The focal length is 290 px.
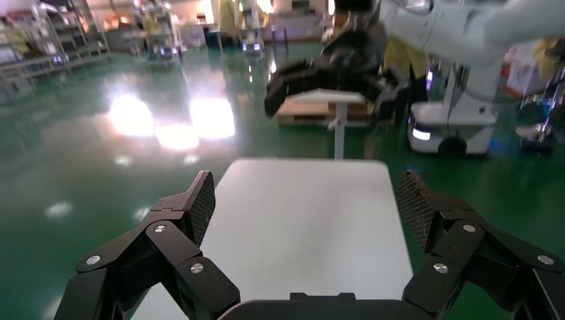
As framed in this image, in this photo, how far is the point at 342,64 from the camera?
335 mm

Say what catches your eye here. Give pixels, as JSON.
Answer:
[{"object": "small stand", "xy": [337, 109]}]

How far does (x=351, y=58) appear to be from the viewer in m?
0.333
